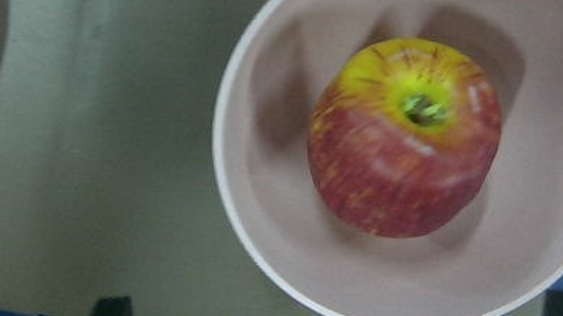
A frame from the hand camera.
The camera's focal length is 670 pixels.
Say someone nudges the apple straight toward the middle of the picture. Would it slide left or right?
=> left
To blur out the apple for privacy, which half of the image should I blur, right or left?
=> right
